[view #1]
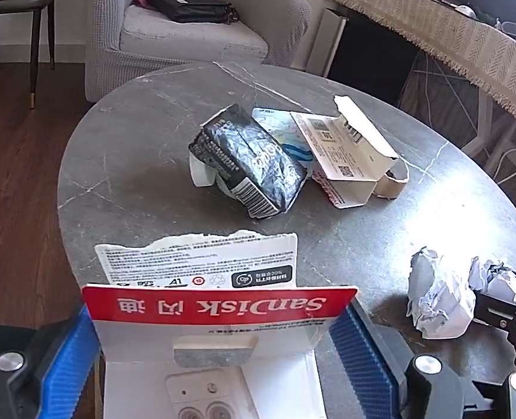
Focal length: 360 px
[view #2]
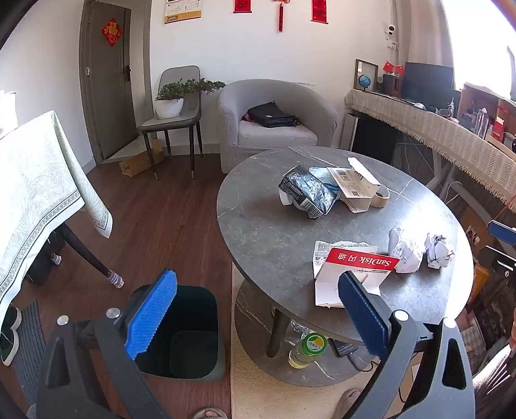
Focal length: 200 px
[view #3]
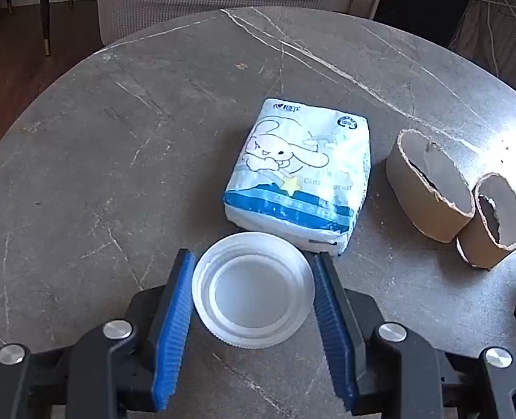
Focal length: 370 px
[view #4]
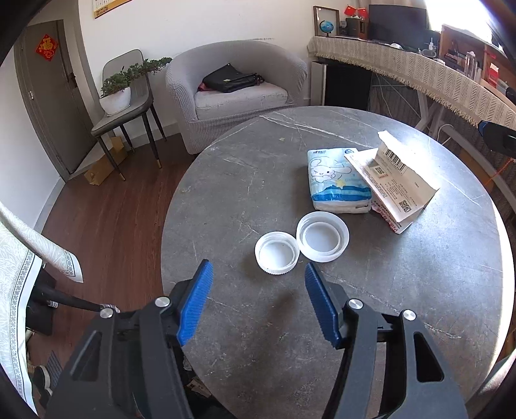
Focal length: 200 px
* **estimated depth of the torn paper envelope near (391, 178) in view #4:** 5.6 inches
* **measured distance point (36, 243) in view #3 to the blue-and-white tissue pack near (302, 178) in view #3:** 4.6 inches
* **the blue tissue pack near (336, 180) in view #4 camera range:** 6.2 inches
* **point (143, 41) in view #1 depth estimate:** 37.5 inches
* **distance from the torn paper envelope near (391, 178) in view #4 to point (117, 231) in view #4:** 43.7 inches
